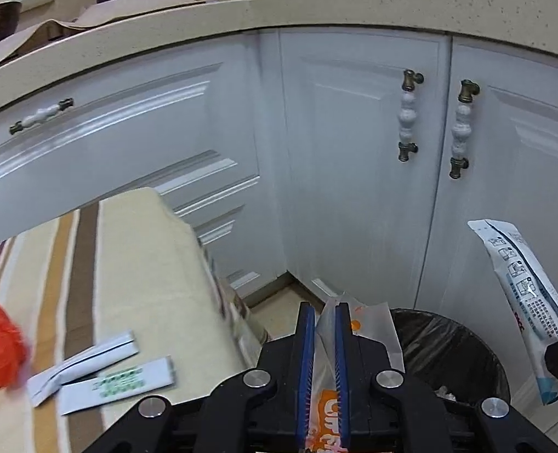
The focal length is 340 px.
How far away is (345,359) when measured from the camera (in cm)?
8.4

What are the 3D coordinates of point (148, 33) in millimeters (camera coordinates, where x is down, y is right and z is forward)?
(-307, -221, 454)

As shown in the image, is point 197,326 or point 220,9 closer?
point 197,326

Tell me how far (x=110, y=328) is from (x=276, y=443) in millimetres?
201

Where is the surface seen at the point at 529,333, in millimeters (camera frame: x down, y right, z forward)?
(59, 135, 141)

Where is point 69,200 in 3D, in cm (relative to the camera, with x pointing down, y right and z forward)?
(-4.5, -37.1, 51.4)

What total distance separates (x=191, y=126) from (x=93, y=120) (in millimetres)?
187

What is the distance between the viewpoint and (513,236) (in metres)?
0.181

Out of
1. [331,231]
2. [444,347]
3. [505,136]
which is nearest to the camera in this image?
[505,136]

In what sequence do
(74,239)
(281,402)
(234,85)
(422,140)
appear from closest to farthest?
(281,402), (74,239), (422,140), (234,85)

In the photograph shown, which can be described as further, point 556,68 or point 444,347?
point 444,347

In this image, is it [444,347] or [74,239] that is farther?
[444,347]

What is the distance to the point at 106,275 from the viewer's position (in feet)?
0.878

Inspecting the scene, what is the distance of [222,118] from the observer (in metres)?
0.631

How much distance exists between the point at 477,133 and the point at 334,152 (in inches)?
10.48

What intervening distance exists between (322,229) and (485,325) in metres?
0.380

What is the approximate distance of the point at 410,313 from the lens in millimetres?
466

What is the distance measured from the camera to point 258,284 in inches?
35.47

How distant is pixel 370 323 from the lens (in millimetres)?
121

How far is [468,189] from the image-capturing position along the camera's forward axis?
36.6cm

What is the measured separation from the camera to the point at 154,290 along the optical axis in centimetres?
24.7

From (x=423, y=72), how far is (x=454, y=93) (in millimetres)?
47

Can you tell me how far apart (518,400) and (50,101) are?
2.954 ft
